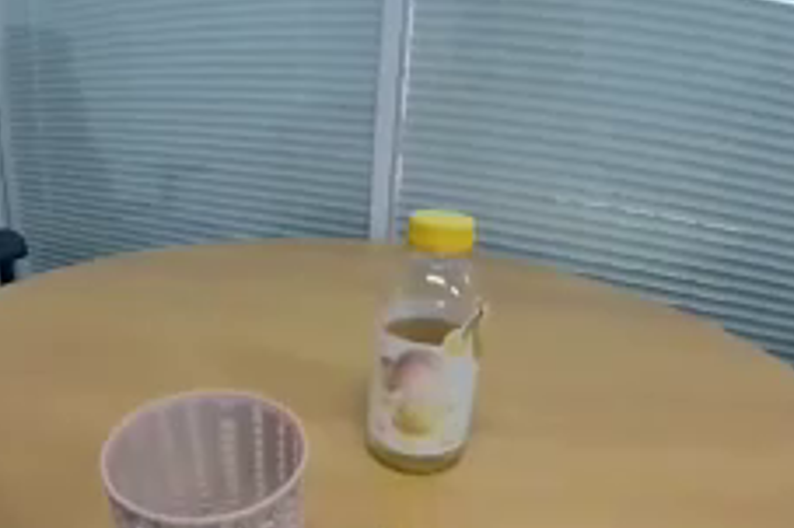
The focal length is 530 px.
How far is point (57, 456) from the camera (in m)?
0.319
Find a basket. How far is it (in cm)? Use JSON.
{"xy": [204, 470], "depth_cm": 25.0}
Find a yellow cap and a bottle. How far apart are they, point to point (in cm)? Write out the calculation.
Yellow cap: pixel (438, 232), depth ≈ 30.0 cm
Bottle: pixel (431, 319), depth ≈ 30.9 cm
Difference across the image ≈ 5.1 cm
Depth difference = 30.9 - 30.0 = 0.9 cm
Straight-line distance = sqrt(difference across the image^2 + depth difference^2) = sqrt(5.1^2 + 0.9^2) = 5.2 cm
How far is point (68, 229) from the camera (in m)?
1.220
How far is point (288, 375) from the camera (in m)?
0.456
